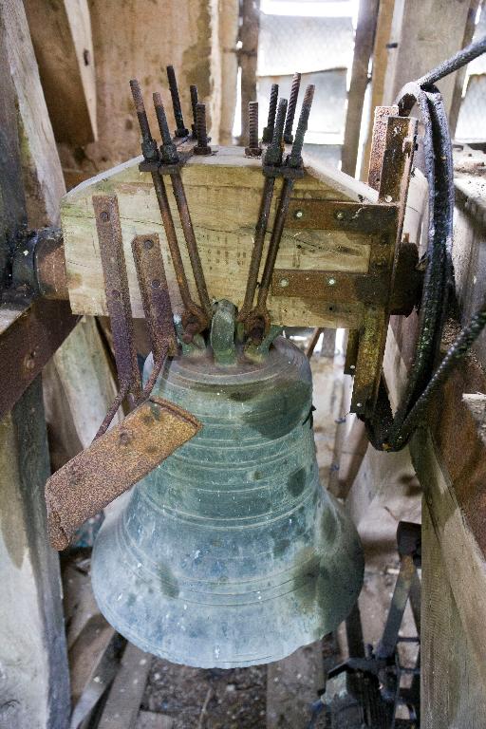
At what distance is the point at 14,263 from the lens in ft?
3.67

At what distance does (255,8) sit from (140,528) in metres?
1.98

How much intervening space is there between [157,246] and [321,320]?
0.33m

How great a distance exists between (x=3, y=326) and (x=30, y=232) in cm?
22

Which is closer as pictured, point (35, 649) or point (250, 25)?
point (35, 649)

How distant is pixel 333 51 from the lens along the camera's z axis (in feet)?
8.08

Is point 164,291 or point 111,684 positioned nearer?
point 164,291

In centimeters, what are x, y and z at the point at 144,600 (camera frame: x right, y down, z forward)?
(-21, 51, 120)

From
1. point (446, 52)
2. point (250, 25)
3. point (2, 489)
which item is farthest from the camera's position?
point (250, 25)

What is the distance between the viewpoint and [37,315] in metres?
1.17

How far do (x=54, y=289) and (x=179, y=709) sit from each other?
5.67 ft

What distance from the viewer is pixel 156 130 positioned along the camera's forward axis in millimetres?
1941

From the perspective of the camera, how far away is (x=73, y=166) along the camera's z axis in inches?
78.8

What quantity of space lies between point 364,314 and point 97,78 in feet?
4.70

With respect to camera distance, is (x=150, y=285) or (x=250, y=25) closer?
(x=150, y=285)

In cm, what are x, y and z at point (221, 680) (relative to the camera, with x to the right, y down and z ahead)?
(-8, 122, 216)

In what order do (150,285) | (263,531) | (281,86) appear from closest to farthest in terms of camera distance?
(150,285), (263,531), (281,86)

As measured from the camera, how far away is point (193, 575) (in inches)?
46.1

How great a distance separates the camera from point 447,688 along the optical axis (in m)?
1.04

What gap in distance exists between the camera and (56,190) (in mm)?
1596

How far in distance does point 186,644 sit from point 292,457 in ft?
1.42

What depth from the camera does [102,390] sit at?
211 centimetres

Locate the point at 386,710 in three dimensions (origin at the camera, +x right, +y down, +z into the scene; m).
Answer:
(0.40, 0.96, 1.54)
